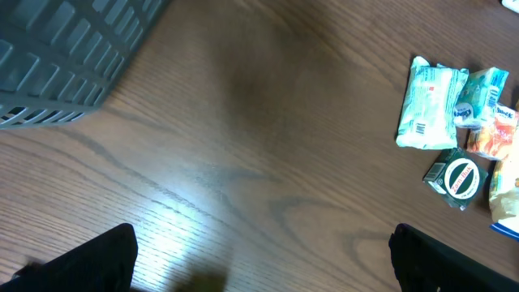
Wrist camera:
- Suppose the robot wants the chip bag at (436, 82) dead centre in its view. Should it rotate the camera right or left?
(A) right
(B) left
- (A) right
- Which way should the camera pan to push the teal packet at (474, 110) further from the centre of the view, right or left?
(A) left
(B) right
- (A) left
